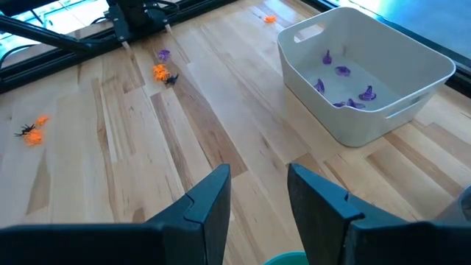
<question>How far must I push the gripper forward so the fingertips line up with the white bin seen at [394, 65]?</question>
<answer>Approx. 25 centimeters</answer>
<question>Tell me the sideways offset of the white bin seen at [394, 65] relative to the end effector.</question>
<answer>Right by 21 centimeters</answer>
